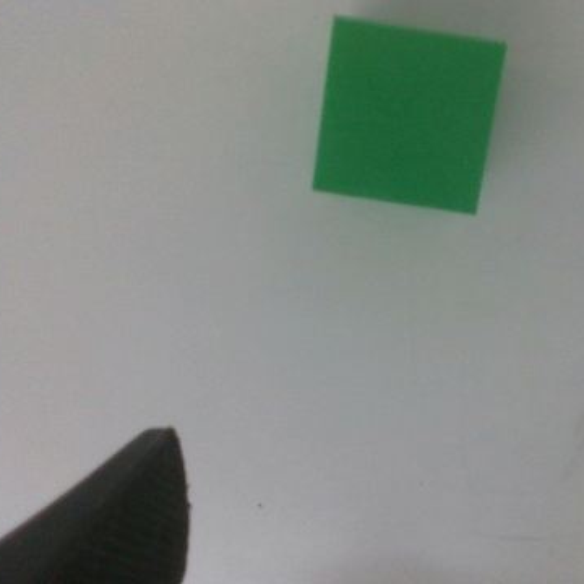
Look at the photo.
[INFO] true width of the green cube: 0.05 metres.
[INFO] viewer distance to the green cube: 0.20 metres.
